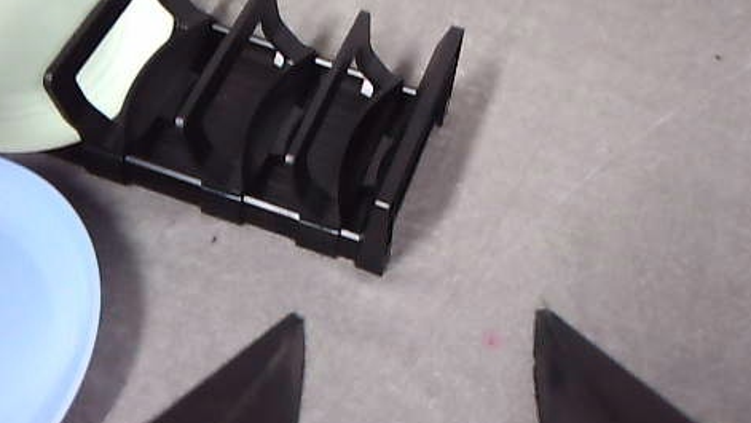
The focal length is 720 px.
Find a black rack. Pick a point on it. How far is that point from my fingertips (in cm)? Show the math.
Where the fingertips would meet: at (423, 336), depth ≈ 12.3 cm
Black rack: at (198, 117), depth ≈ 35.5 cm
Forward = object depth - fingertip depth = 35.5 - 12.3 = 23.2 cm
Right of the fingertips ≈ -10.9 cm
Down from the fingertips ≈ -5.2 cm
Distance = sqrt(forward^2 + right^2 + down^2) = sqrt(23.2^2 + (-10.9)^2 + (-5.2)^2) = 26.2 cm
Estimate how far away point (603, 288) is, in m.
0.40
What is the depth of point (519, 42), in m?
0.48
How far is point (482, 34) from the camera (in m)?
0.48
